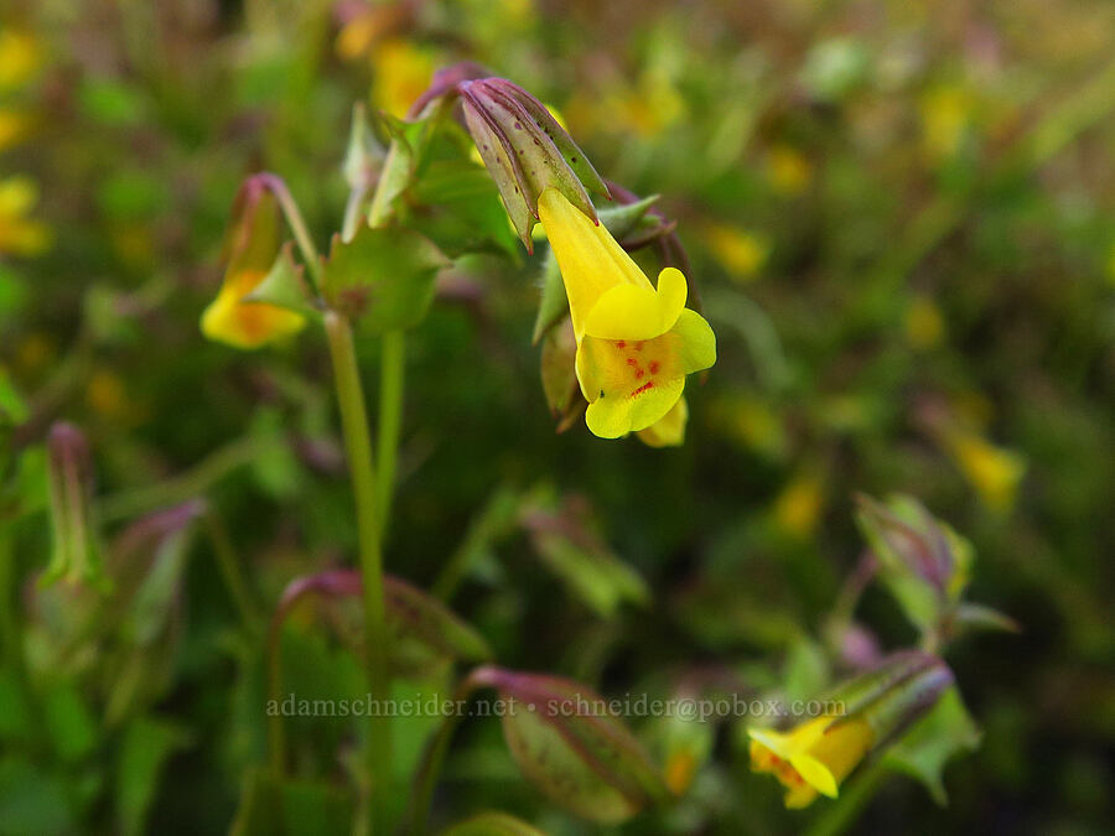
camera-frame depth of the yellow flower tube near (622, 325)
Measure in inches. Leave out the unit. 2.6
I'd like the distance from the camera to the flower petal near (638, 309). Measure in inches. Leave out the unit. 2.6
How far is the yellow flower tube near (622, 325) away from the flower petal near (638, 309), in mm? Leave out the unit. 1
